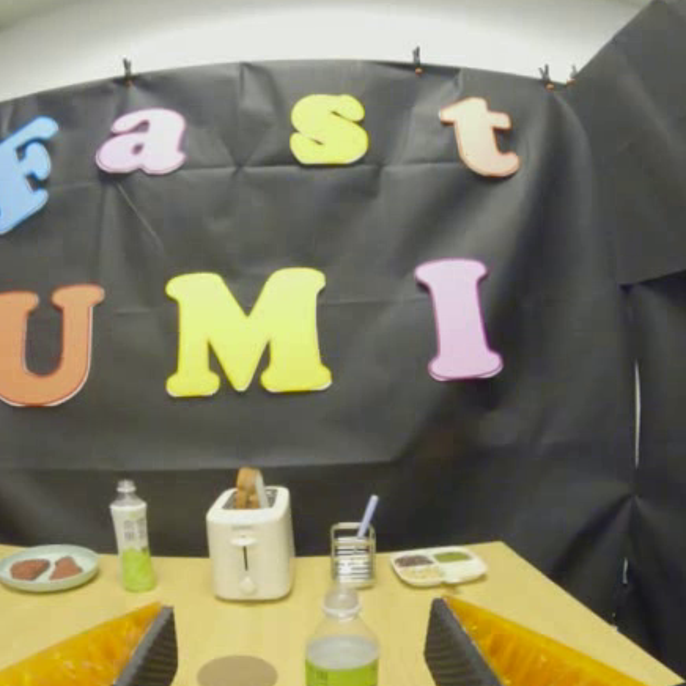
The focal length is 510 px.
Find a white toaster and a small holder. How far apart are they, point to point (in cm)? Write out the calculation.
White toaster: at (250, 543), depth ≈ 72.9 cm
Small holder: at (354, 551), depth ≈ 78.2 cm
Difference in the image plane ≈ 16.4 cm
Depth difference = 78.2 - 72.9 = 5.3 cm
Distance = √(difference in the image plane² + depth difference²) = √(16.4² + 5.3²) = 17.2 cm
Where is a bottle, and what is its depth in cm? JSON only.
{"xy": [342, 678], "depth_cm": 34.0}
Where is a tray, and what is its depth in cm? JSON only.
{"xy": [438, 565], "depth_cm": 79.7}
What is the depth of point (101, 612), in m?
0.669
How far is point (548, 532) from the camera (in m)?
1.003
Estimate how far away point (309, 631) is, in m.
0.631
